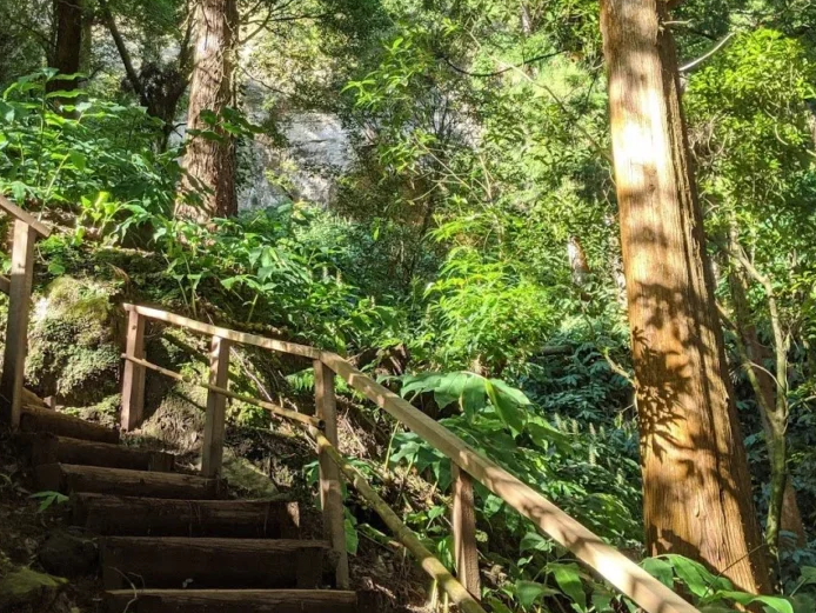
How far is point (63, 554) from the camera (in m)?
3.500
